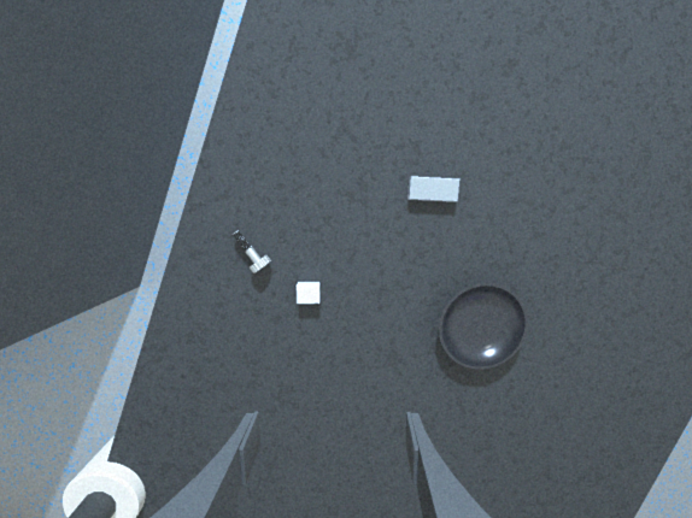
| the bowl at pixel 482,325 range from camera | 46.2 centimeters |
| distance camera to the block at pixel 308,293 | 43.6 centimeters |
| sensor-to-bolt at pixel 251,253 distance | 42.8 centimeters |
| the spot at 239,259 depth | 44.6 centimeters |
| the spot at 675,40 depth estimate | 42.0 centimeters |
